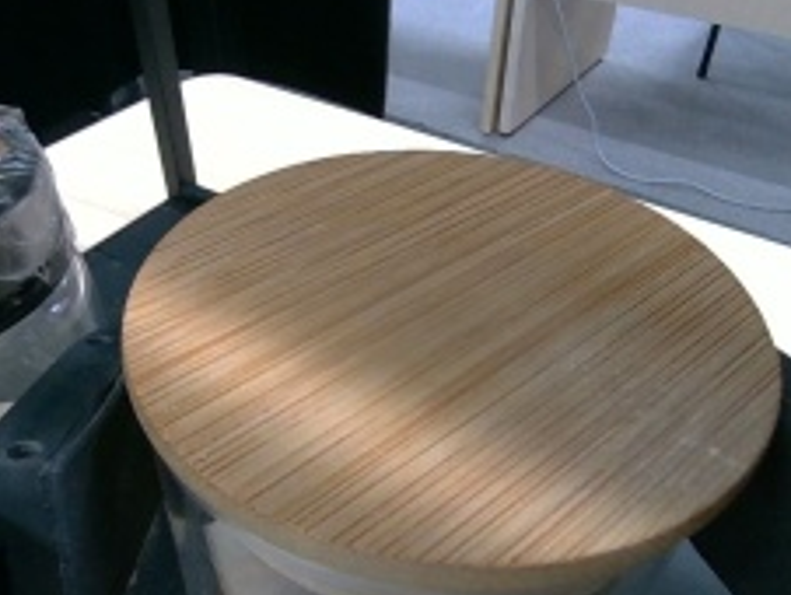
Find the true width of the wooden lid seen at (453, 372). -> 56mm
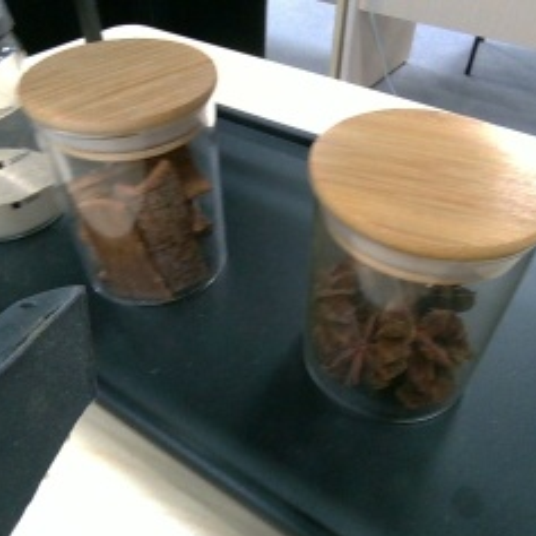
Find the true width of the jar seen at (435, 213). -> 57mm
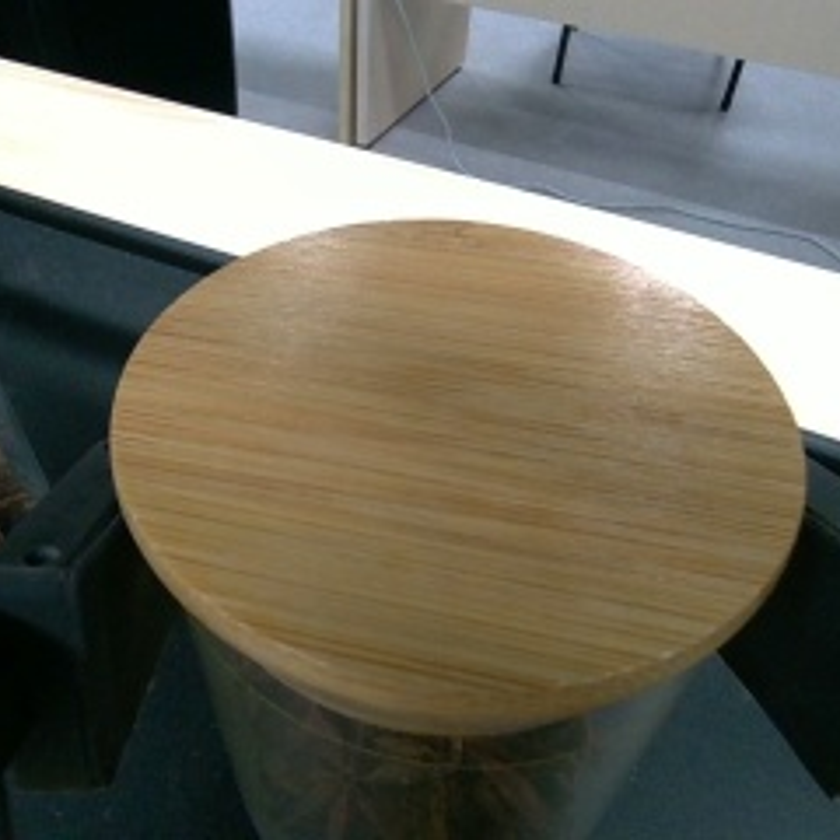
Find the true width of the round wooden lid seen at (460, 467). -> 54mm
